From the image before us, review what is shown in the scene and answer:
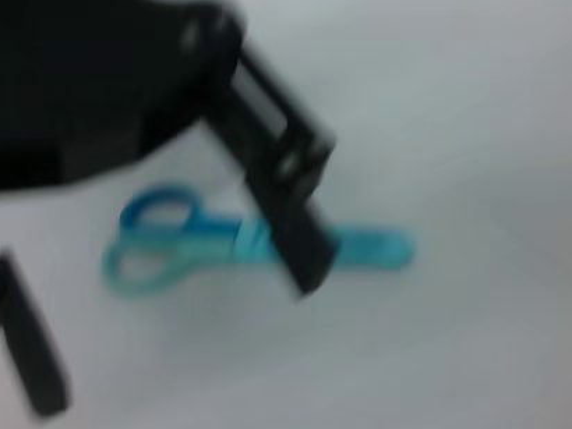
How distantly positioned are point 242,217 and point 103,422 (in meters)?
0.09

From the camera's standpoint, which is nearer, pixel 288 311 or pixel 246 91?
pixel 246 91

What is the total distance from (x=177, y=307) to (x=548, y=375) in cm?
13.8

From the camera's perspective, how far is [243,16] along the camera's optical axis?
42.2 cm

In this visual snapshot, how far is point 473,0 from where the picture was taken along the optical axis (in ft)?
1.27

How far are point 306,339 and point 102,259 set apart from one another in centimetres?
9.1

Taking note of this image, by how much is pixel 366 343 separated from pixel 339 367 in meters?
0.01

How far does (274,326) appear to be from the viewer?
1.018 ft

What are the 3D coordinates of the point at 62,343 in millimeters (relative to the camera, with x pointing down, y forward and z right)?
(49, 329, -85)

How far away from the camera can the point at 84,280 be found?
34.5 cm

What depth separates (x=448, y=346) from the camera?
0.29 metres

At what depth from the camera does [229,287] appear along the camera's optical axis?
1.068 ft

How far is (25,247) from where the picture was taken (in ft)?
1.19

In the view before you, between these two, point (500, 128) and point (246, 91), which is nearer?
point (246, 91)

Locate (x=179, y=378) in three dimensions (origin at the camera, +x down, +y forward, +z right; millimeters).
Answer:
(59, 307, -38)

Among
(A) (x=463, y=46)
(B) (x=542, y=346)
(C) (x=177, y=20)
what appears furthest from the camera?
(A) (x=463, y=46)

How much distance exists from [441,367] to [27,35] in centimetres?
17.1

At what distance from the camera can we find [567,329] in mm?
282

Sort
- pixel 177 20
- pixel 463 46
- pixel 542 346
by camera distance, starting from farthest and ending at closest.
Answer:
1. pixel 463 46
2. pixel 542 346
3. pixel 177 20

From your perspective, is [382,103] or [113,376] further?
[382,103]

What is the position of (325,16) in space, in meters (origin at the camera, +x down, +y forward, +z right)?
(-0.096, 0.407, 0.019)

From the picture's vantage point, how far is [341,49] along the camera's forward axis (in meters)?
0.39
